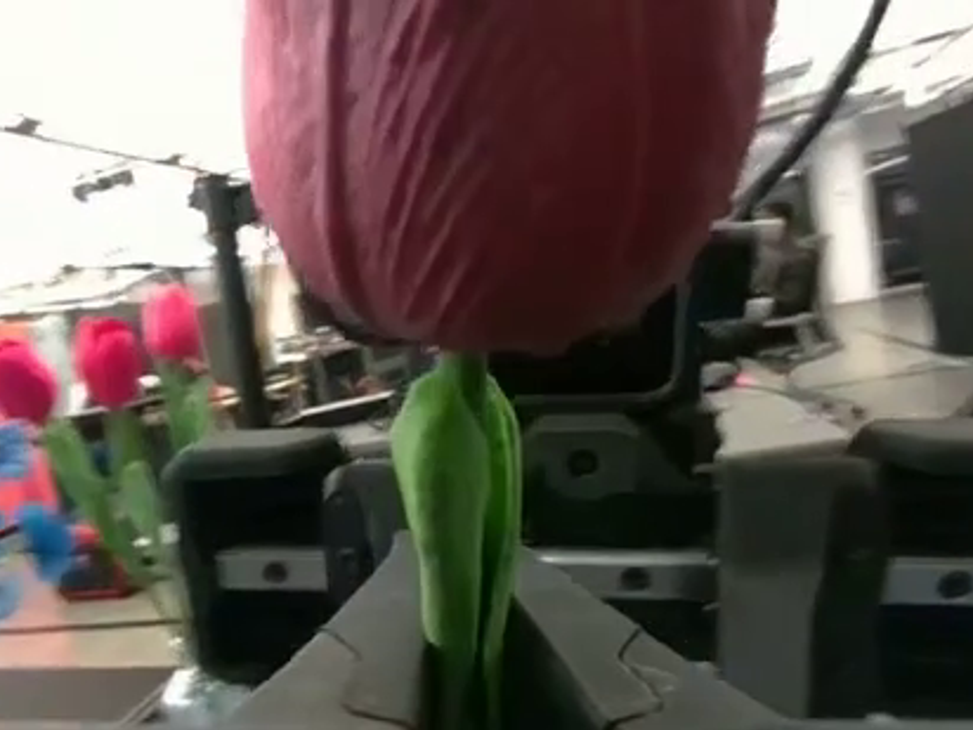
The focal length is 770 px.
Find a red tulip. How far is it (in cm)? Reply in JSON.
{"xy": [494, 142], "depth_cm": 6.4}
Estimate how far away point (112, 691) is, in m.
2.883
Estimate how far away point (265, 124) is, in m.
0.070
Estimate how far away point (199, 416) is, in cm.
46.6
